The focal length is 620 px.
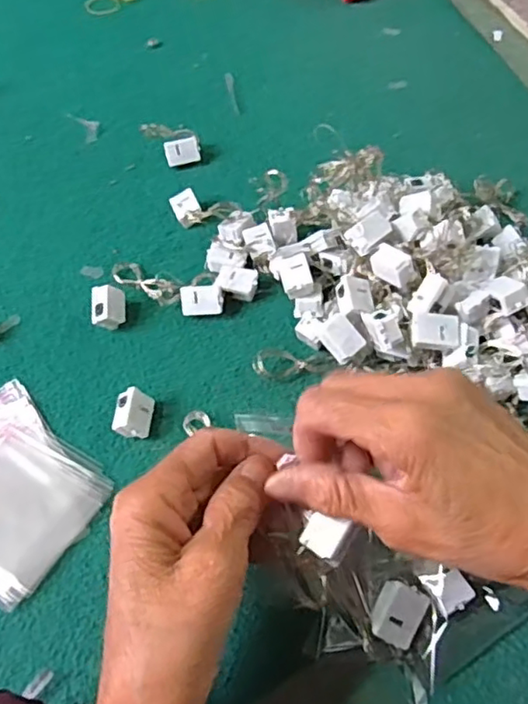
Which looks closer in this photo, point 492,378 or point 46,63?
point 492,378

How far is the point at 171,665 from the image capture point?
0.219 metres

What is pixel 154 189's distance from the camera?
1.646 ft

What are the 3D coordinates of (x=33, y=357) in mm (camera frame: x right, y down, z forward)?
(-155, 4, 415)

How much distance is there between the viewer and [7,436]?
0.380 m

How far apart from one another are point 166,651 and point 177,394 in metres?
0.187

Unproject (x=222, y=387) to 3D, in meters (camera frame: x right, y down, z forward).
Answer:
(-0.026, 0.022, 0.390)

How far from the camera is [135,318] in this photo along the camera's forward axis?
427mm

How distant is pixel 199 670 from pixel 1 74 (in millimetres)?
594

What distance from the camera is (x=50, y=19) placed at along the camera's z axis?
66.1 cm

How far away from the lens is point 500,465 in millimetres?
234

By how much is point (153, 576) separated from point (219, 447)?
0.203 ft

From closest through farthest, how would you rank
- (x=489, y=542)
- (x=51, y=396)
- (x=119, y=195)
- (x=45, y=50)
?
(x=489, y=542)
(x=51, y=396)
(x=119, y=195)
(x=45, y=50)

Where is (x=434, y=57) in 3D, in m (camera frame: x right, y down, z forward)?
(0.161, -0.278, 0.579)

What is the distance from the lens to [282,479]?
26.3cm

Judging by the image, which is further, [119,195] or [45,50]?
[45,50]

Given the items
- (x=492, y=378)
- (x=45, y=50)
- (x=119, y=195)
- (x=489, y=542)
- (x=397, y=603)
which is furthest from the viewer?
(x=45, y=50)

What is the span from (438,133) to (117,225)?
27.8 centimetres

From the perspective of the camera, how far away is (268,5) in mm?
653

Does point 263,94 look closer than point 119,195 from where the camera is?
No

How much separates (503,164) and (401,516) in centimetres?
34.8

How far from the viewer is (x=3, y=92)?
1.941 feet

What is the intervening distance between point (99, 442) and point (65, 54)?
0.440m
